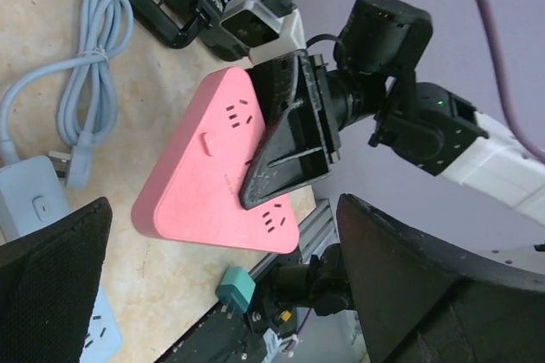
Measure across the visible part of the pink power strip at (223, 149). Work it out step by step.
Actual size ≈ 12.5 cm
Edge pixels: (212, 245), (234, 67)
Size in pixels = √((234 − 212)² + (245 − 67)²) = 179 px
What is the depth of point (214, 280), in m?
0.474
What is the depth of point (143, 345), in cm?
36.6
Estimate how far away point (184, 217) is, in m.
0.234
